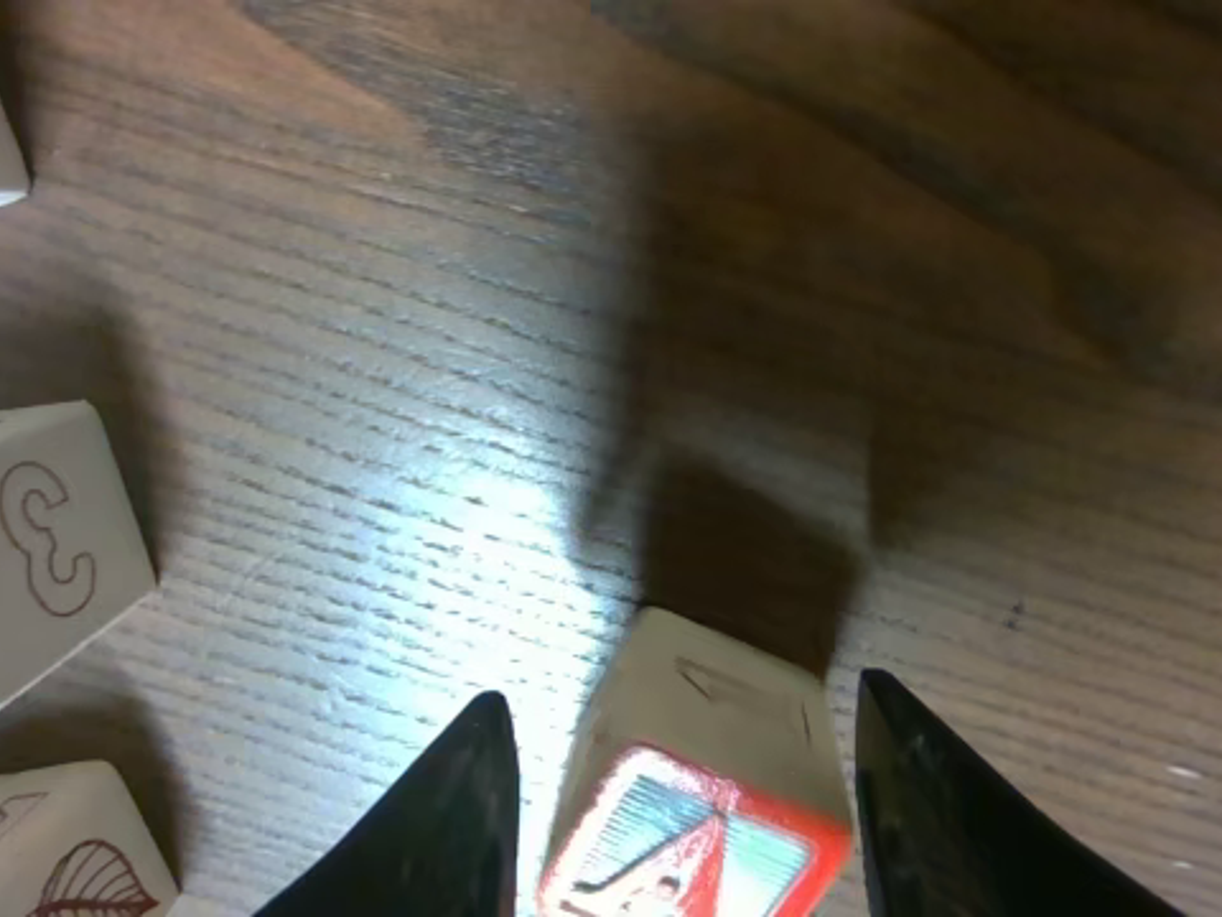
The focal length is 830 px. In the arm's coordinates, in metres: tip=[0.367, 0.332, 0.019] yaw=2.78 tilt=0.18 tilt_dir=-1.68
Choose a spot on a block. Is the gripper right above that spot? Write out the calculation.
Block: pixel (1, 551)
Where the gripper would land: (662, 758)
Error right in the picture ≈ -0.077 m
Error up in the picture ≈ 0.023 m
Picture right, in the arm's axes = (cos(yaw), sin(yaw)) = (cos(2.78), sin(2.78)) = (-0.935, 0.354)
Picture up, in the arm's axes = (-sin(yaw), cos(yaw)) = (-0.354, -0.935)
Move = error right * picture right + error up * picture up = -0.077 * (-0.935, 0.354) + 0.023 * (-0.354, -0.935) = (0.064, -0.049) m
Target = tip + move = (0.367, 0.332) + (0.064, -0.049) = (0.431, 0.283) m
Length of the move = sqrt(0.064^2 + (-0.049)^2) = 0.081 m
Lined up (within 0.02 m)? 0.081 >= 0.02, so no
